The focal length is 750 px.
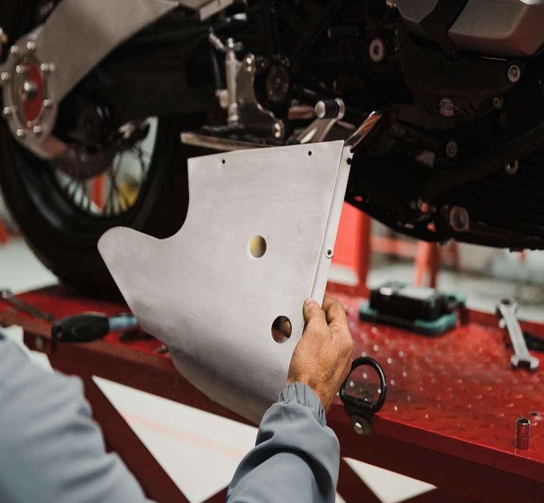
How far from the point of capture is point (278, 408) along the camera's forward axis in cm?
85

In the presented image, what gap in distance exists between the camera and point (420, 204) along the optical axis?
4.46 feet

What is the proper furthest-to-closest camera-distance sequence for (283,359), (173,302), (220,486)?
(220,486) → (173,302) → (283,359)

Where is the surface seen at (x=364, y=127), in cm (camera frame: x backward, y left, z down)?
(-115, -14, -19)

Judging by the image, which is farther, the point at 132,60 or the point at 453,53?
the point at 132,60

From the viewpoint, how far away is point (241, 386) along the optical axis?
114cm

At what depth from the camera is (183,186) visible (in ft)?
5.46

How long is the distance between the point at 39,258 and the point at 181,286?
847 mm

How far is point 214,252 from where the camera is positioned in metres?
1.21

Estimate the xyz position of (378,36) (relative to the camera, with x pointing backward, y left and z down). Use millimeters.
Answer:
(-1277, -185, -371)

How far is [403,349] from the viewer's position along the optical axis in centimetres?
149

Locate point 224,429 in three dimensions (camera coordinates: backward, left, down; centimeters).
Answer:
(-252, 16, 59)

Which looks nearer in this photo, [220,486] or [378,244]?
[220,486]

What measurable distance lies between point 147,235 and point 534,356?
30.8 inches

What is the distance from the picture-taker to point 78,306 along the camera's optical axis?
5.91ft

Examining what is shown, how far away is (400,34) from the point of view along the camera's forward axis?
1175mm

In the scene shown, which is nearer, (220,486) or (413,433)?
(413,433)

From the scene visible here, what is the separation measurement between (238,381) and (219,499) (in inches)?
22.6

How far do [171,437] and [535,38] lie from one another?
1832mm

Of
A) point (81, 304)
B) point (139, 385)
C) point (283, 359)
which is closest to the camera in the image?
point (283, 359)

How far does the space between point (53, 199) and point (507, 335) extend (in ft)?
3.95

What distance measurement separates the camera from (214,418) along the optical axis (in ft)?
8.51

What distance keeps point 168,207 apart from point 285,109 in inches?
15.7
